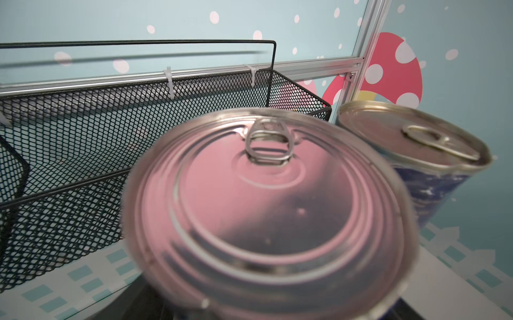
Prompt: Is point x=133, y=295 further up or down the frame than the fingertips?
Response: down

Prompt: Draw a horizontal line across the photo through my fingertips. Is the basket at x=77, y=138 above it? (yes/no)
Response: yes

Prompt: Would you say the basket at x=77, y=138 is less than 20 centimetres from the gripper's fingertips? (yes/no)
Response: no

